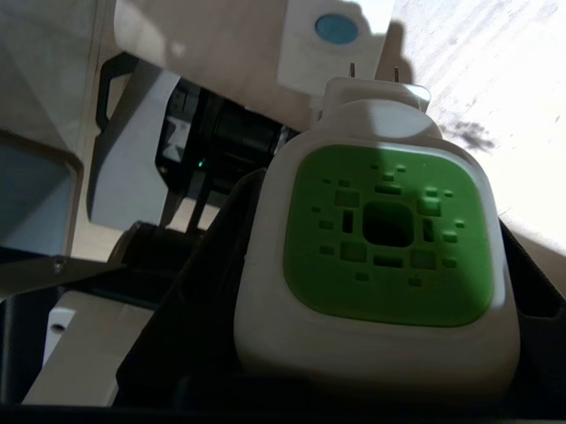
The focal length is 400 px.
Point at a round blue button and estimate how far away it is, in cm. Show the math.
Pixel: (336, 28)
Edges: (315, 29), (357, 29)
Size in the image = 357 - 315 = 42 px
Real size ≈ 2.3 cm
Depth = focal length × real size / size in the image = 400 × 2.3 / 42 = 21.9 cm
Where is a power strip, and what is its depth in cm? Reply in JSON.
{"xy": [321, 47], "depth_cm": 22.2}
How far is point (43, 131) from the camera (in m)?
1.190
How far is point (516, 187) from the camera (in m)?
0.282
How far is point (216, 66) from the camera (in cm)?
24.2
